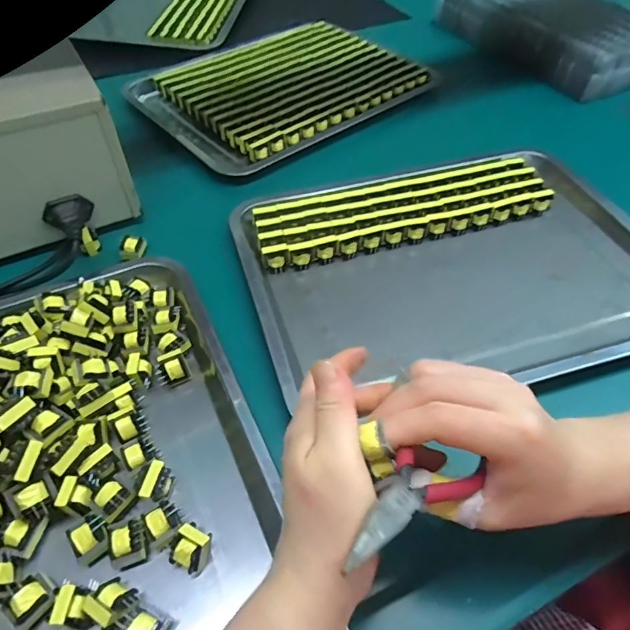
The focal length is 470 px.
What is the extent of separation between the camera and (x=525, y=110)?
2.279ft

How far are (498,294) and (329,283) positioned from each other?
6.50 inches

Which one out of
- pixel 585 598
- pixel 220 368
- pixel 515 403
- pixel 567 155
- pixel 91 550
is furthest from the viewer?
pixel 567 155

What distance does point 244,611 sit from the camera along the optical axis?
0.639 feet

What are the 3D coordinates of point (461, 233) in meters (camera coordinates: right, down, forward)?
(0.155, -0.086, 0.494)

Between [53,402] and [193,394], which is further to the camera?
[193,394]

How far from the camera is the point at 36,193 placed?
50.2 cm

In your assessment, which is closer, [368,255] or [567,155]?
[368,255]

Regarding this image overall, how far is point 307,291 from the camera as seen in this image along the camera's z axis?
1.459 ft

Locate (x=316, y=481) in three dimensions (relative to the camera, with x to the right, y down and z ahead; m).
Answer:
(0.000, 0.072, 0.201)

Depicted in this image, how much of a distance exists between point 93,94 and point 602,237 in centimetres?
50.8

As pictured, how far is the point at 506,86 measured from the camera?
73.4 cm

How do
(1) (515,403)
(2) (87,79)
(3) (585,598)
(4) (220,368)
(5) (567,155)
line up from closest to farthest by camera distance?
(1) (515,403) < (4) (220,368) < (2) (87,79) < (3) (585,598) < (5) (567,155)

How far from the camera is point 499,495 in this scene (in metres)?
0.221

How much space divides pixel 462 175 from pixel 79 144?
424 millimetres

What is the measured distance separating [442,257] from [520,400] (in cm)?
27.8

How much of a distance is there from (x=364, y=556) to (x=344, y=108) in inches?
22.91

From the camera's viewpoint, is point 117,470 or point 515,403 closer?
point 515,403

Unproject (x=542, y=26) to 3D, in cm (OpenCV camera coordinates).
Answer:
(34.1, -43.3, 70.1)

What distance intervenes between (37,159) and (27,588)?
0.411 metres

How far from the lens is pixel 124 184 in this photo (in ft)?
1.528

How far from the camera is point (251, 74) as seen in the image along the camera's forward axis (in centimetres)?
68.3

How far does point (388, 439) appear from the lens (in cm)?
22.1
